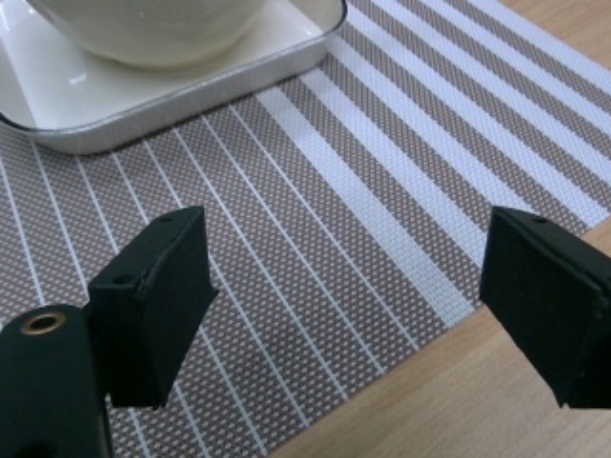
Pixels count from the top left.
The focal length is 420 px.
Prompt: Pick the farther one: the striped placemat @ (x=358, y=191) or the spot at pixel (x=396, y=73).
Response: The spot at pixel (x=396, y=73)

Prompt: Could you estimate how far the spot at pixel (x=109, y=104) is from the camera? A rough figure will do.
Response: 17 cm

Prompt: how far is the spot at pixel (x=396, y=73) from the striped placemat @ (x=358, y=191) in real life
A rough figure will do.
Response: 7 cm

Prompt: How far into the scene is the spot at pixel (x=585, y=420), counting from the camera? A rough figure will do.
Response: 11 cm

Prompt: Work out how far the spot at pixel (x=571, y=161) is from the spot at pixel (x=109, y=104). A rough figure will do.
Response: 19 cm

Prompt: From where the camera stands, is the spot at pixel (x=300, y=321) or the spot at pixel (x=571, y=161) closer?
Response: The spot at pixel (x=300, y=321)

